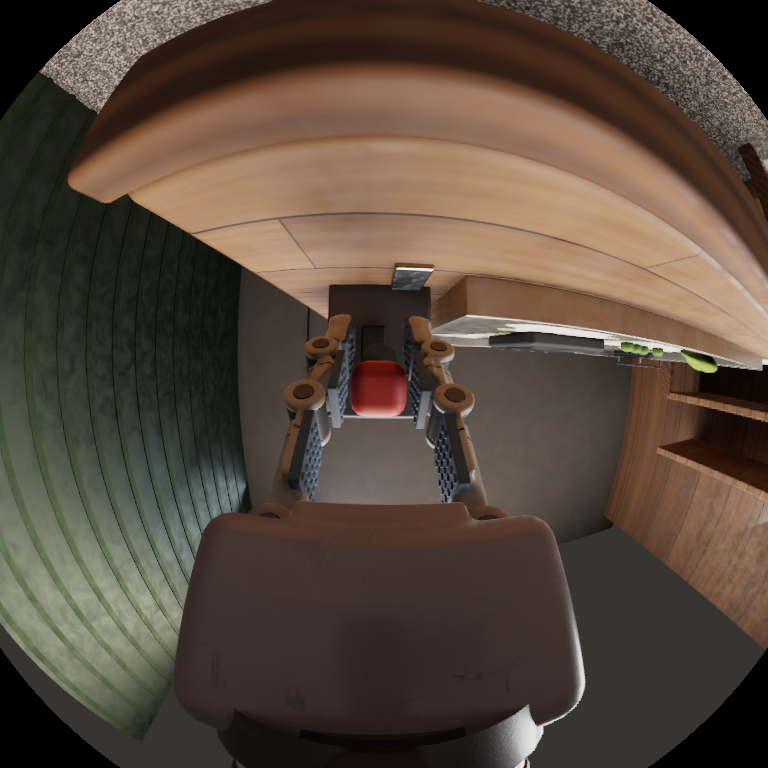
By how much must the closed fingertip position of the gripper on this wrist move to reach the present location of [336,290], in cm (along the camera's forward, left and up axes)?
(11.8, 4.3, 7.4)

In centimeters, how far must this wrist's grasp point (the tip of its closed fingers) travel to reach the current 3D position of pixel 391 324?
12.9

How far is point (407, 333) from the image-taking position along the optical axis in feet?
0.446

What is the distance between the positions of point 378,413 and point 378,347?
0.126 feet

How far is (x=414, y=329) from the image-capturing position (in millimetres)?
134

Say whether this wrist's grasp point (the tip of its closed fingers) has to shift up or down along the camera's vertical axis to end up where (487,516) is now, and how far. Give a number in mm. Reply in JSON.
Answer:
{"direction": "down", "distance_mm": 49}

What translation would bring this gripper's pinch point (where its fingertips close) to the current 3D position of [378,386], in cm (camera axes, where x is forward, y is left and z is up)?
(-0.7, 0.0, -1.7)

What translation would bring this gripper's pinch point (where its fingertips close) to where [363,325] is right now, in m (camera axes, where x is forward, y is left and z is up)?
(0.120, 0.017, 0.039)

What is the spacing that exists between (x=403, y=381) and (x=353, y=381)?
24 mm

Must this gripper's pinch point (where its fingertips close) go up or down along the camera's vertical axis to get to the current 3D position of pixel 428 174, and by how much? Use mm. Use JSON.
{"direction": "up", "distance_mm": 58}

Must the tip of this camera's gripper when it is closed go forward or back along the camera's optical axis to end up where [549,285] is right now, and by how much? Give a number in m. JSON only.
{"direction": "forward", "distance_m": 0.068}

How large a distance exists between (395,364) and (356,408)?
29 millimetres

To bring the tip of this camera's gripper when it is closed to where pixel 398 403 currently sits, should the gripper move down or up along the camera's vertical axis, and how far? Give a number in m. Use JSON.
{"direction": "down", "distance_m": 0.025}

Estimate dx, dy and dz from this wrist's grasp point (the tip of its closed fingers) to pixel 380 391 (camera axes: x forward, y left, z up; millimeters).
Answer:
(-7, -1, -20)

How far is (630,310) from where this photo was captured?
0.212 m

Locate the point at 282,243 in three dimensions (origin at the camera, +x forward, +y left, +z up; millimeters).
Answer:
(145, 60, 83)

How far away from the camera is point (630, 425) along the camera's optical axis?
5.354ft

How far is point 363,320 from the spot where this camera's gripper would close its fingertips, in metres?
0.131

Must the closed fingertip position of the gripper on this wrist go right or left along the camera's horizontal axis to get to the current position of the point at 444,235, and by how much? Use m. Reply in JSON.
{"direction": "right", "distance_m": 0.035}

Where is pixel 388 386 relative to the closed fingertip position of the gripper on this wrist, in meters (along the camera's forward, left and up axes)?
(-0.007, -0.005, -0.017)
